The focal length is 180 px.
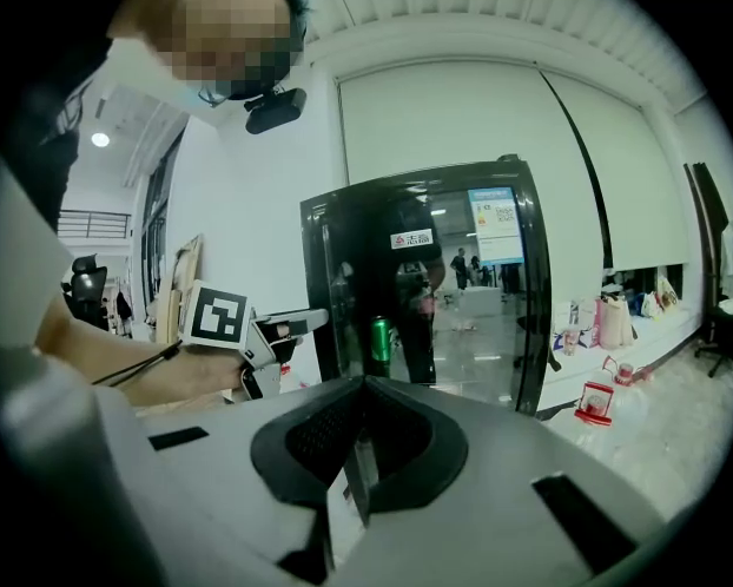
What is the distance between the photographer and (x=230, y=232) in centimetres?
111.4

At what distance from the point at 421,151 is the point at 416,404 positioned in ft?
4.17

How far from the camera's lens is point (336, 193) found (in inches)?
10.86

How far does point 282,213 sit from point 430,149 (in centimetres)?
99.6

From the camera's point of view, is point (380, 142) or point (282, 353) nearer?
point (282, 353)

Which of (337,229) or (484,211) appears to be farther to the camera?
(337,229)

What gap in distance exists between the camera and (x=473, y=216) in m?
0.23

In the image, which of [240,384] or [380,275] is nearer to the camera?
[240,384]

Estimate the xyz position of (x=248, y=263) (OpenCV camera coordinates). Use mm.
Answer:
(-809, -206, 1080)

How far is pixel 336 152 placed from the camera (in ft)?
3.05

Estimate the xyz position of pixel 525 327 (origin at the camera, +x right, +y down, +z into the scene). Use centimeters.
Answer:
(24.5, 5.2, 22.0)

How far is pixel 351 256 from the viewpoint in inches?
11.16

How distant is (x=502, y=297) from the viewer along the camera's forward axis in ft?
0.75

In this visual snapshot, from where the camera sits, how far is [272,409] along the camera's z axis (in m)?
0.07

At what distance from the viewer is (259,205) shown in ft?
3.37

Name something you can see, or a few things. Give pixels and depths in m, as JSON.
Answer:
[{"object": "green can", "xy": [378, 342], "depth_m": 0.282}]

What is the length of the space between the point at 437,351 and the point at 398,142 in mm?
1242

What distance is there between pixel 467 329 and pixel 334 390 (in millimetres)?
237
